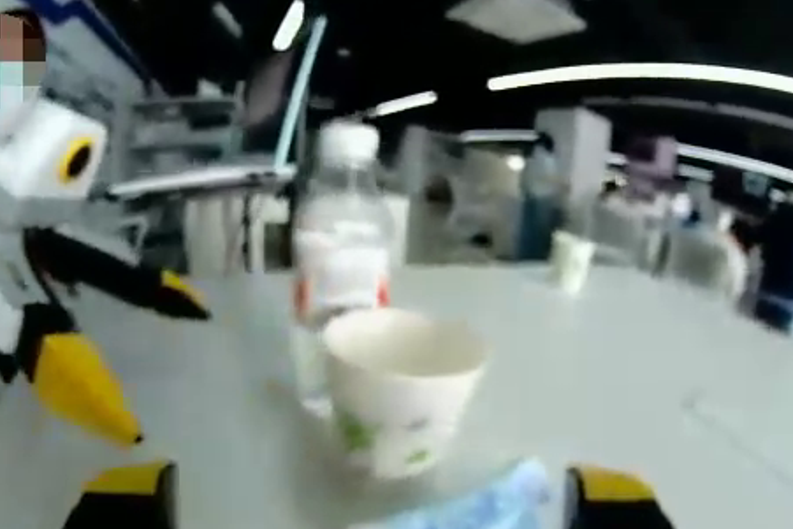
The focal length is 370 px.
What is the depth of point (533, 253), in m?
3.312
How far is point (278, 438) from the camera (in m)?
0.212
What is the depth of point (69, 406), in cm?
10.1
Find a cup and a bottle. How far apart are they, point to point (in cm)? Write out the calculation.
Cup: pixel (424, 382), depth ≈ 13.9 cm
Bottle: pixel (341, 220), depth ≈ 19.3 cm
Gap across the image ≈ 8.2 cm
Depth gap = 19.3 - 13.9 = 5.4 cm
Distance = √(gap across the image² + depth gap²) = √(8.2² + 5.4²) = 9.8 cm
